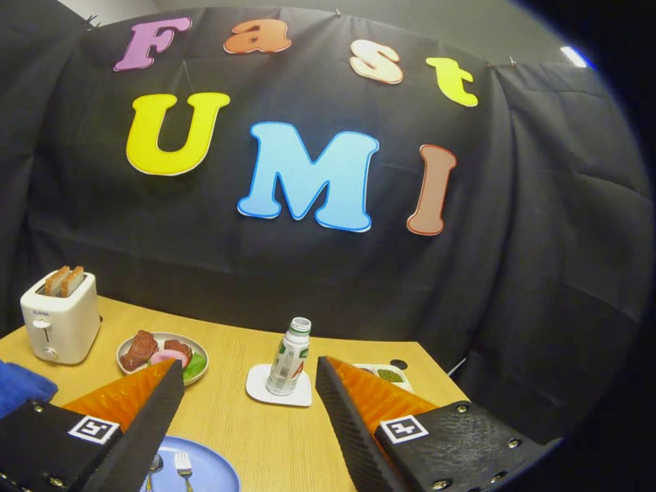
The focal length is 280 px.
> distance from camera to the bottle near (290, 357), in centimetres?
about 46.2 cm
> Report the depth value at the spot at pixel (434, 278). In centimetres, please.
about 81.1 cm
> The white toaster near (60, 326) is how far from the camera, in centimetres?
about 30.8 cm
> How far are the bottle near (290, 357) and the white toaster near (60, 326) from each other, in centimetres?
about 45.0 cm
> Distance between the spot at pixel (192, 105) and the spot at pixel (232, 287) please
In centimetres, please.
about 61.9 cm
